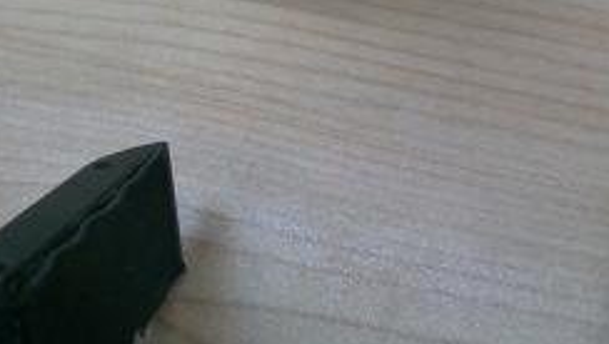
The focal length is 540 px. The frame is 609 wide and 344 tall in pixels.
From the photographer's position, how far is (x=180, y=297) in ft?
0.328

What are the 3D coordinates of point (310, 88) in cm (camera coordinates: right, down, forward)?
(0.2, -1.7, 11.2)

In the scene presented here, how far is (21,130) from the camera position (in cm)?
11.8

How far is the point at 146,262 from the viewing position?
79mm

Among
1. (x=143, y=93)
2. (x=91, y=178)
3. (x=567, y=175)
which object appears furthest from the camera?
(x=143, y=93)

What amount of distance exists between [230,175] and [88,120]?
3.3 cm

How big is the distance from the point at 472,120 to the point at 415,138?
0.040 ft

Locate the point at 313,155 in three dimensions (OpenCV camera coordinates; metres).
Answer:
(0.002, -0.003, 0.106)

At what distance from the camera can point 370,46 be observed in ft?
0.373

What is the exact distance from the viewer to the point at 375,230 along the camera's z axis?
99 mm

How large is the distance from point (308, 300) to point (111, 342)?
3.4cm

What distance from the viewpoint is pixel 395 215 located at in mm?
99

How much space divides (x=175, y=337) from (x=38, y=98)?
0.059 meters

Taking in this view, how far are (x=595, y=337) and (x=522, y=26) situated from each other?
2.53 inches

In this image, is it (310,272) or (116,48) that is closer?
(310,272)

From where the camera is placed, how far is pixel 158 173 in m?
0.081

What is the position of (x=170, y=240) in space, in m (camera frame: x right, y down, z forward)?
(-0.020, 0.010, 0.089)

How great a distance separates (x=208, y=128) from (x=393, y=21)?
0.148 feet

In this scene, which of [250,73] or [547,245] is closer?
[547,245]

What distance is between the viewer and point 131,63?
0.121 meters

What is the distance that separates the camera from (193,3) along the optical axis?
0.411ft

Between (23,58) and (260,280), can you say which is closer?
(260,280)

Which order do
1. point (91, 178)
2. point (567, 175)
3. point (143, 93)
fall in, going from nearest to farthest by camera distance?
point (91, 178), point (567, 175), point (143, 93)
